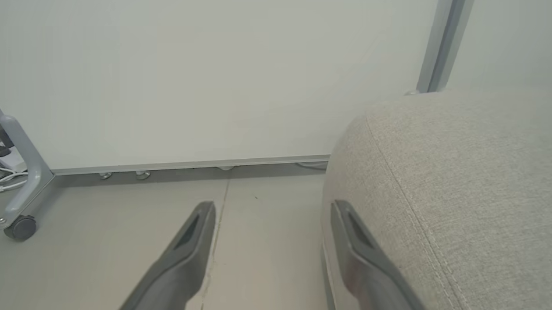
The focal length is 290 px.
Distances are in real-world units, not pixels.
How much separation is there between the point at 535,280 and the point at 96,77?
0.716 m

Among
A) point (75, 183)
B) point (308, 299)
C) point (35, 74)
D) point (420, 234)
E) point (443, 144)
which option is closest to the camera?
point (420, 234)

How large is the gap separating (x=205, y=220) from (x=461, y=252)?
179 mm

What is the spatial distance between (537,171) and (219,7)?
51.6 cm

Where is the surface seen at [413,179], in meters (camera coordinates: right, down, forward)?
(0.119, 0.022, 0.254)

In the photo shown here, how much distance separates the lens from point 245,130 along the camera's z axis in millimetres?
694

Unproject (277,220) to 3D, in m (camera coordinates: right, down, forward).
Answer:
(0.003, 0.151, 0.656)

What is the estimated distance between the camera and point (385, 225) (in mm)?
248

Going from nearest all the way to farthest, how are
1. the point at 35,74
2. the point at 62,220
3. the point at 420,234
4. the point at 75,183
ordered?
the point at 420,234 < the point at 35,74 < the point at 62,220 < the point at 75,183

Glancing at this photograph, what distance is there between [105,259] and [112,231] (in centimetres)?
7.5

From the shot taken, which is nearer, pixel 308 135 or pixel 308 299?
pixel 308 299

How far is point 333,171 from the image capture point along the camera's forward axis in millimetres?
405

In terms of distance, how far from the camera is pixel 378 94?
65.4 centimetres

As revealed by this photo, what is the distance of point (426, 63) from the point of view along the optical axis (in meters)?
0.614

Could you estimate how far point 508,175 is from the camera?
0.734 feet

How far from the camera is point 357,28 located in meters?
0.567

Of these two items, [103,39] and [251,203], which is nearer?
[103,39]

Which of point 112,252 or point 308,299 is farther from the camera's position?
point 112,252

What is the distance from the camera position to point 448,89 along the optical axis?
649 mm

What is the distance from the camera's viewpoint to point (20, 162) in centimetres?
86.2

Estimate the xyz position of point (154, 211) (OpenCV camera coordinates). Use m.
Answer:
(-0.299, 0.139, 0.697)

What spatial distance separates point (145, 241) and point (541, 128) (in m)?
0.677

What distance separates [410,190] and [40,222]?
2.737 feet
